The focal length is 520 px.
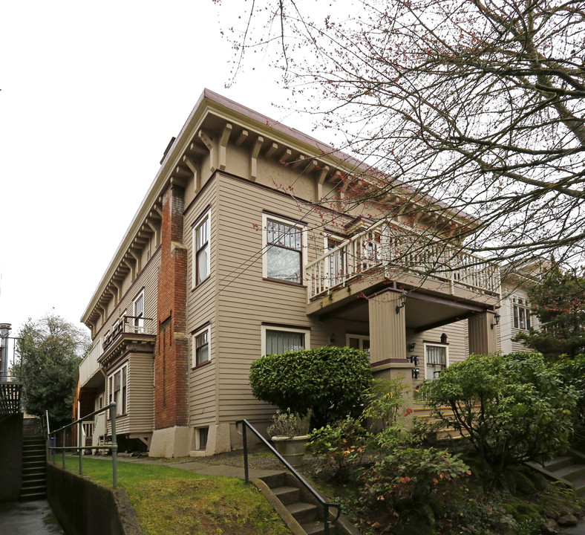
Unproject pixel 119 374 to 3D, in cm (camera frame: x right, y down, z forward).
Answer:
(-616, 381, 1858)

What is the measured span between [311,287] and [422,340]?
4.77 m

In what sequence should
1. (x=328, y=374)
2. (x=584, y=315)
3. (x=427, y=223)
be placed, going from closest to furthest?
(x=328, y=374), (x=427, y=223), (x=584, y=315)

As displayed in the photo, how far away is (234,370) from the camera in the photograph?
1291 centimetres

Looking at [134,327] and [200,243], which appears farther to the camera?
[134,327]

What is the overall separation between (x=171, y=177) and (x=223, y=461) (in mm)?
8841

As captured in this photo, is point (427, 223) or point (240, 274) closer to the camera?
point (240, 274)

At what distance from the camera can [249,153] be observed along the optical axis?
14492 millimetres

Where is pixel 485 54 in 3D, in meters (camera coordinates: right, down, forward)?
(2.21, -2.44, 6.00)

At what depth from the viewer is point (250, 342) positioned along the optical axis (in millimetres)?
13430

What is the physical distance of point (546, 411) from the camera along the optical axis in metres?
7.74

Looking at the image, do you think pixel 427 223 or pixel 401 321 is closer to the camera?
pixel 401 321

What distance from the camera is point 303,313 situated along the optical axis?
14586mm

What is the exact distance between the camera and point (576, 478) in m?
9.92

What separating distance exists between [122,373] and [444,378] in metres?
12.9

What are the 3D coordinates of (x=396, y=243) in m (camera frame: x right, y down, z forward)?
(1.48, -0.34, 7.44)

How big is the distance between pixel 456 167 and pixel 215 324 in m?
8.21

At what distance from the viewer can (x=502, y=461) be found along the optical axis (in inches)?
327

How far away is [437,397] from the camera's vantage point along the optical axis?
27.8 feet

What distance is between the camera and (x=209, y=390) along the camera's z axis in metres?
12.9

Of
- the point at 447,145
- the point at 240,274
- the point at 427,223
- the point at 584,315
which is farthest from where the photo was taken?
the point at 584,315

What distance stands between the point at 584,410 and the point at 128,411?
12.5 metres

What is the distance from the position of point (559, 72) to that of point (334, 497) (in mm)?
5955
